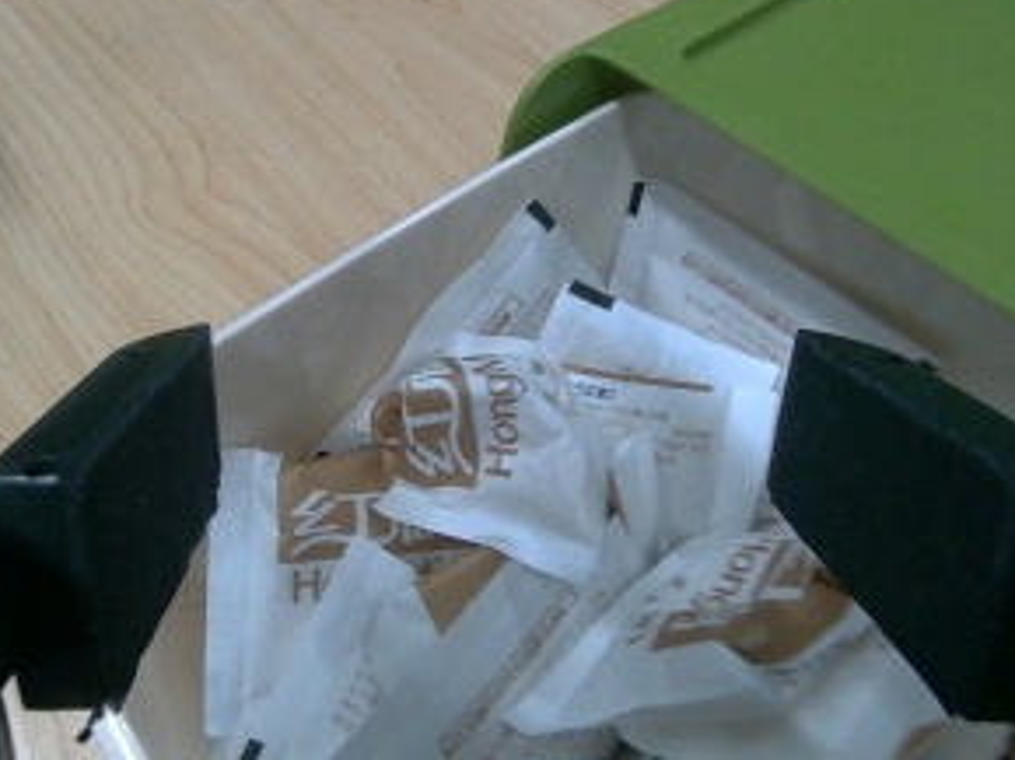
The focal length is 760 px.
Q1. If the white packet near [495, 450] is handed over to where the green lid sits, which way does it travel in the image, right or left?
A: right
B: left
A1. A

Q2. If things can only be pushed rightward in the camera's view, which of the green lid or the white packet near [495, 450] should be pushed to widen the gap between them?
A: the white packet
B: the green lid
A2. B

